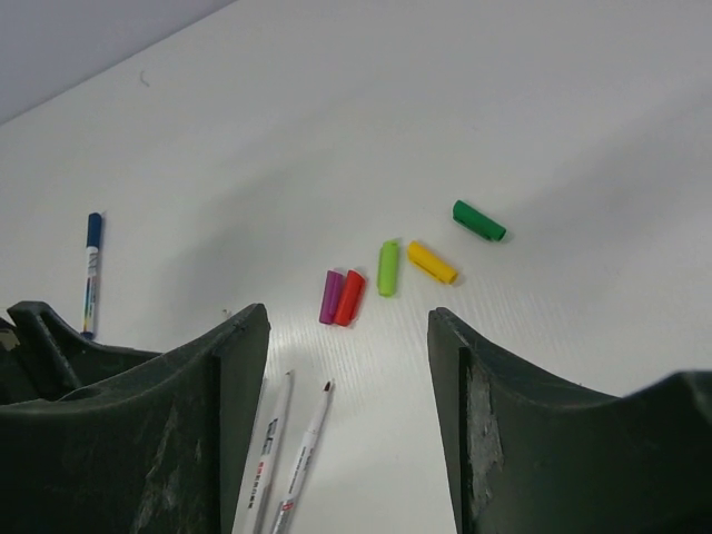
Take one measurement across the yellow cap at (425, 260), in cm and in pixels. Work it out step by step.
Actual size: about 4.2 cm
Edge pixels: (408, 247), (454, 281)
Apparent size = sqrt((454 - 408)^2 + (281 - 247)^2) = 57 px
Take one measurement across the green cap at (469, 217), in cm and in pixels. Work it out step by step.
Actual size: about 4.2 cm
Edge pixels: (452, 207), (501, 237)
Apparent size = sqrt((501 - 452)^2 + (237 - 207)^2) = 57 px
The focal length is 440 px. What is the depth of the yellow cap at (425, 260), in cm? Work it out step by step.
Distance = focal length * actual size / apparent size = 440 * 4.2 / 57 = 32.4 cm
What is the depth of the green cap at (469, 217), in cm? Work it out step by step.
Distance = focal length * actual size / apparent size = 440 * 4.2 / 57 = 32.4 cm
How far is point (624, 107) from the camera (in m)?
0.32
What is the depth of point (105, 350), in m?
0.26
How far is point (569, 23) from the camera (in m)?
0.36
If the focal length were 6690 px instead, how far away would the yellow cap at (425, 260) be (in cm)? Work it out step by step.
Distance = focal length * actual size / apparent size = 6690 * 4.2 / 57 = 492.9 cm
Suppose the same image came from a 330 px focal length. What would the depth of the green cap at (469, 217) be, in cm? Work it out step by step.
Distance = focal length * actual size / apparent size = 330 * 4.2 / 57 = 24.3 cm
